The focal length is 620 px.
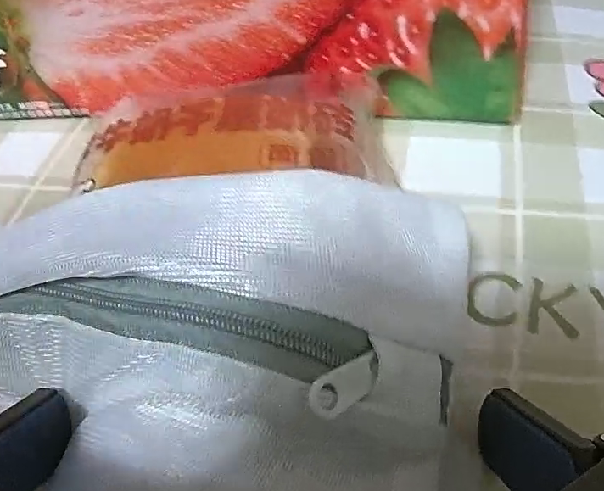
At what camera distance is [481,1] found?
0.201m

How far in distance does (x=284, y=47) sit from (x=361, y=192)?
0.119 metres

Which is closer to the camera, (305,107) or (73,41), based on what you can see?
(305,107)

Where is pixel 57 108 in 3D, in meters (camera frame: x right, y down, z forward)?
(-0.117, -0.066, 0.285)

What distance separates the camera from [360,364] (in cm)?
11.4

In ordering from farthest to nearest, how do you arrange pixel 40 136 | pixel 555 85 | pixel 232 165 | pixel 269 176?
pixel 40 136, pixel 555 85, pixel 232 165, pixel 269 176

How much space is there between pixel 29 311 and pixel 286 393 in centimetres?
6.4

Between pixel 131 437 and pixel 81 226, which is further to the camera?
pixel 81 226

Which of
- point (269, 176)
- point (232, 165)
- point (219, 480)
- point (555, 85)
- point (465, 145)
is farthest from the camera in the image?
point (555, 85)

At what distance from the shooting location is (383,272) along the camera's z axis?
124mm

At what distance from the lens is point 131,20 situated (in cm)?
23.8

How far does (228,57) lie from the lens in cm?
24.3

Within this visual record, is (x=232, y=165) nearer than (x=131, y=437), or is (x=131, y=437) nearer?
(x=131, y=437)

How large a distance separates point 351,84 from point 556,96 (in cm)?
9.0

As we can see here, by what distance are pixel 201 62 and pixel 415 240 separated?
0.151m

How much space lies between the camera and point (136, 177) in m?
0.185

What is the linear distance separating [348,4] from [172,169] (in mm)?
89

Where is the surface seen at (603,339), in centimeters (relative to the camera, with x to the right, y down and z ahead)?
(8.7, 2.7, 16.7)

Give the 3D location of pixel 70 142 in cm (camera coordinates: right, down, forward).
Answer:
(-10.6, -4.8, 27.6)

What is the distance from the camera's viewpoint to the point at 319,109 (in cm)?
20.5

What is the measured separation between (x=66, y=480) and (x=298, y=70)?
0.178m

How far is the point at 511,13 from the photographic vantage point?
0.662 ft

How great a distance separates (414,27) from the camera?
215mm
